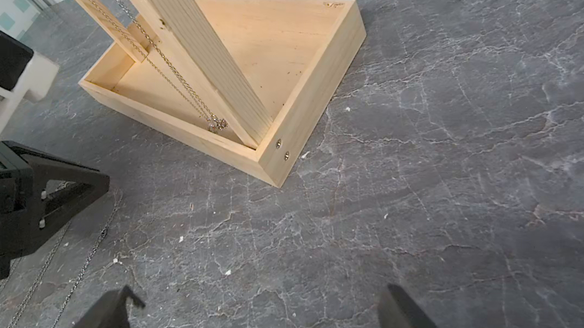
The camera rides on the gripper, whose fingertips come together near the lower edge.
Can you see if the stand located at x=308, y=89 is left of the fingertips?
No
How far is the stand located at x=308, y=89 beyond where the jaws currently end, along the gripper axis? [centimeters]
19
